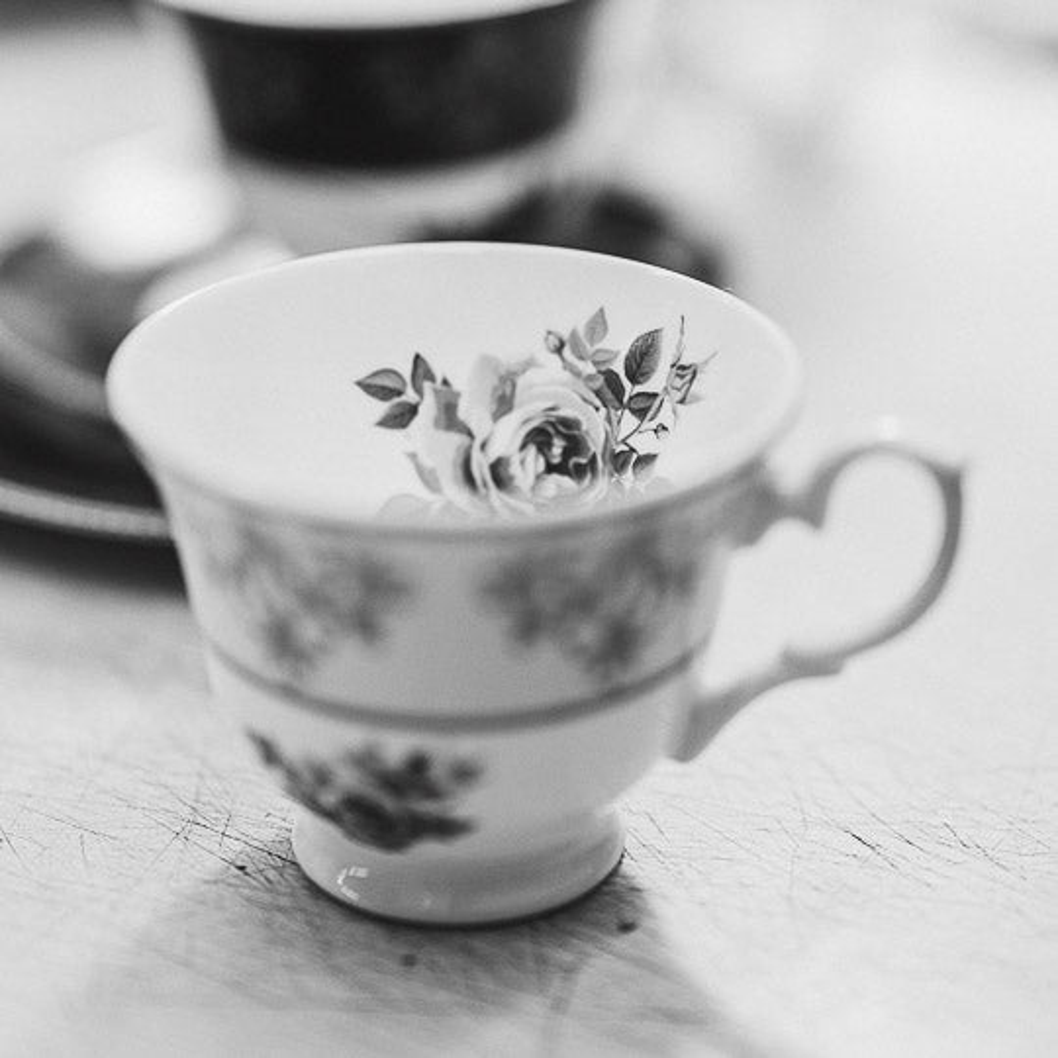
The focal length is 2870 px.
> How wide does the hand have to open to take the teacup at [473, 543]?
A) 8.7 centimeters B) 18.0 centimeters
A) 8.7 centimeters
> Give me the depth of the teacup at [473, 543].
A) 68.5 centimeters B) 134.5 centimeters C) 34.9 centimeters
C) 34.9 centimeters
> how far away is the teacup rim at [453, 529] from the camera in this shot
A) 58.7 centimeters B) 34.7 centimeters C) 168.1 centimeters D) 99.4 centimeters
B) 34.7 centimeters
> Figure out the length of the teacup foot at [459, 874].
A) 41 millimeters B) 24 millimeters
A) 41 millimeters
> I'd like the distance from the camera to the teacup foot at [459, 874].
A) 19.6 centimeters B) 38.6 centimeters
B) 38.6 centimeters
